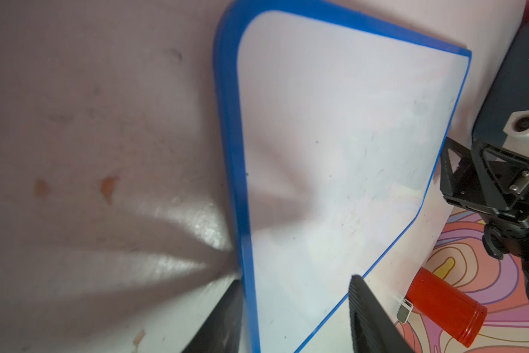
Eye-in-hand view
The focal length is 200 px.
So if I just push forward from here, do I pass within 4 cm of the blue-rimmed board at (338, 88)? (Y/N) N
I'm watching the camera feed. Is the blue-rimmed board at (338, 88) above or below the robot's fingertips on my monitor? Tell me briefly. In the 2D image, the blue-rimmed board at (338, 88) is above the robot's fingertips.
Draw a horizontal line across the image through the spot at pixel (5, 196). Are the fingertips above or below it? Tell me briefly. The fingertips appear below the spot at pixel (5, 196) in the image.
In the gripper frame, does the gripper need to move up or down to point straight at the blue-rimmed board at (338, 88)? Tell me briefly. Shift up.
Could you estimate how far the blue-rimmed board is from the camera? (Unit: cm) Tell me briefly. 9.3 cm.
